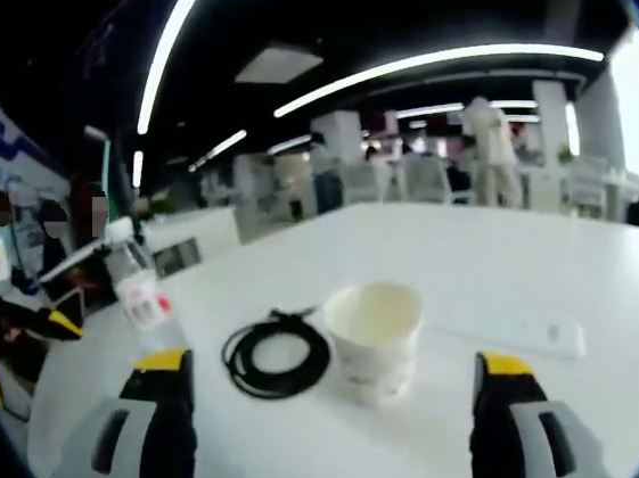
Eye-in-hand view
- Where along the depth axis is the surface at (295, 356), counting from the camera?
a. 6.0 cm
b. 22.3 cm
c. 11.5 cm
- b
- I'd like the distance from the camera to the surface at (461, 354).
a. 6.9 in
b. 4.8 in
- a
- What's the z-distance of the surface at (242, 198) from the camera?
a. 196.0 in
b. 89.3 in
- a
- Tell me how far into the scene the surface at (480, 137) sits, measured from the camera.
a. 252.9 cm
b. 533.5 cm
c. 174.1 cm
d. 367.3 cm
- c
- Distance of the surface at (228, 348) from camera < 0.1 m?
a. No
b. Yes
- a
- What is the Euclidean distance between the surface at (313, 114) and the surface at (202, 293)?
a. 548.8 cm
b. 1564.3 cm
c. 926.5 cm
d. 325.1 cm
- a
